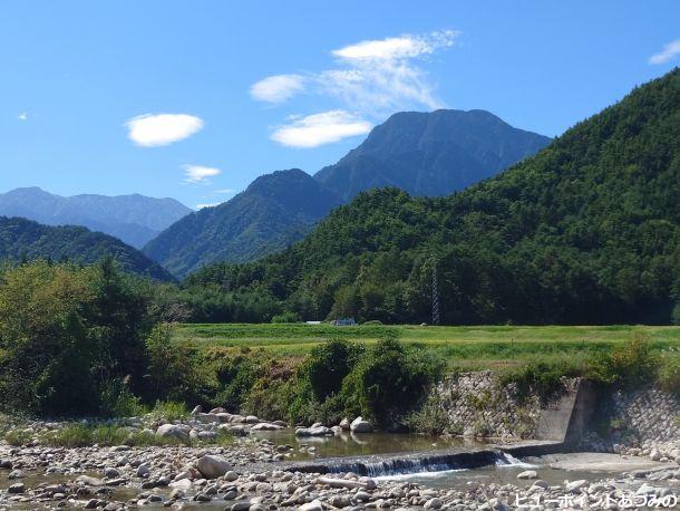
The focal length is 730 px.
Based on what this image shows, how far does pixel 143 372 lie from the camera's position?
45.8 metres

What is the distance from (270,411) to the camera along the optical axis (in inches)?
1750

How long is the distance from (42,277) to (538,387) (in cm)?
2873

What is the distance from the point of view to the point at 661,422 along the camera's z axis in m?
31.1

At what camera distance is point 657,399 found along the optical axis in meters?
31.8

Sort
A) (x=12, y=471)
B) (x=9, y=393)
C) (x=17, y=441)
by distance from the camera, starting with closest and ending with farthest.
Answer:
(x=12, y=471)
(x=17, y=441)
(x=9, y=393)

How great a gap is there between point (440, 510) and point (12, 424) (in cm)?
2325

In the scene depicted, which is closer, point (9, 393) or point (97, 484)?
point (97, 484)

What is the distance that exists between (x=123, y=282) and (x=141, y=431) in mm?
16271

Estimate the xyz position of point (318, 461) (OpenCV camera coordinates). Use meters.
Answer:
(-0.80, 7.61, 27.09)

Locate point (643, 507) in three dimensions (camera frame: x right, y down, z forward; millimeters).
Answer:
(8415, 6964, 20281)

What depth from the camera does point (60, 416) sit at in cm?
3688

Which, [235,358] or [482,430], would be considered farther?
[235,358]

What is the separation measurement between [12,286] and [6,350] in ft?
13.0

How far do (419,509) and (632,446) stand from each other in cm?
1441

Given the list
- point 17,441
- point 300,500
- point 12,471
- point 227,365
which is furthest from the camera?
point 227,365

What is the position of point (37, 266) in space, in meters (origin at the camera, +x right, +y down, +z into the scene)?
(-18.02, 0.63, 43.59)

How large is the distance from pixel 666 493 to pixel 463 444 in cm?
1222

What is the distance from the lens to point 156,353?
150 feet

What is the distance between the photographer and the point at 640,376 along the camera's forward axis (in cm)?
3272

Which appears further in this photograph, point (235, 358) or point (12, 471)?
point (235, 358)

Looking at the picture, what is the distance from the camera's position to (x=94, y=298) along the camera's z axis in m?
44.3

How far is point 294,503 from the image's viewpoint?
21203 millimetres
